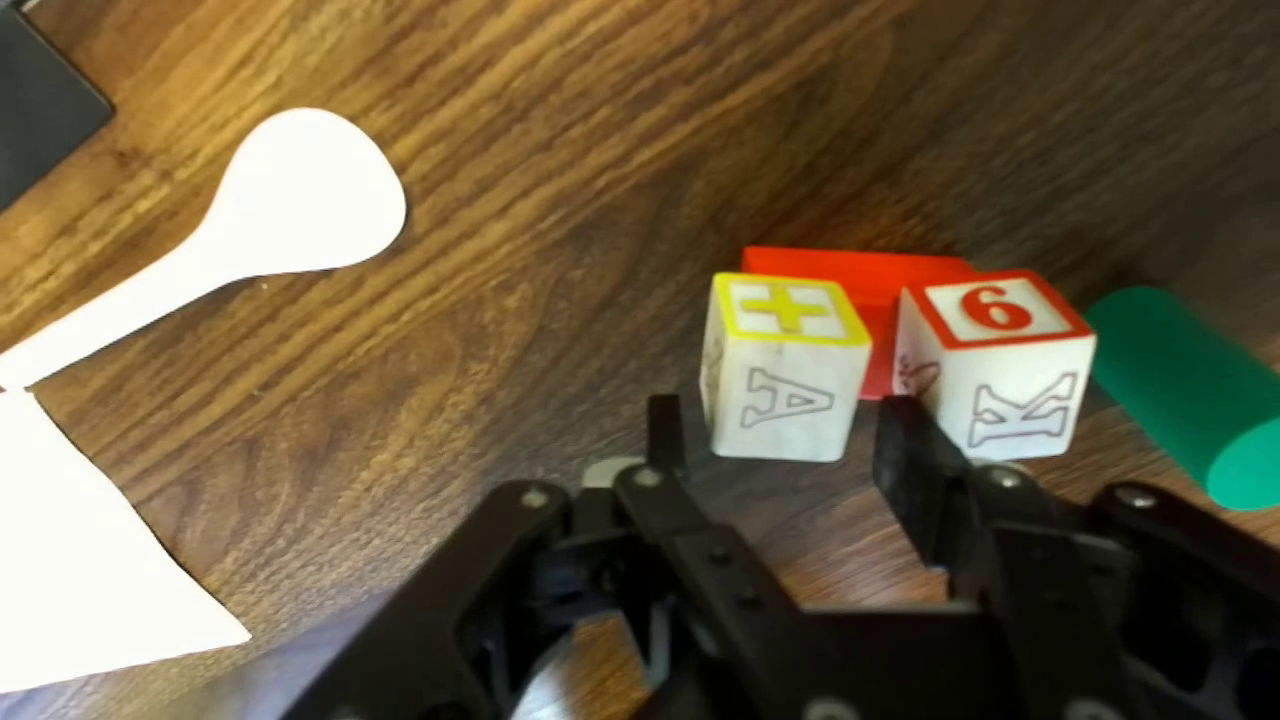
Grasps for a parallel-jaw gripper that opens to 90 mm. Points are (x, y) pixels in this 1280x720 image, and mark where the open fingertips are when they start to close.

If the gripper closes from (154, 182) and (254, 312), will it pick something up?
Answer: Yes

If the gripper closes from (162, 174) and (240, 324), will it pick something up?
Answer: Yes

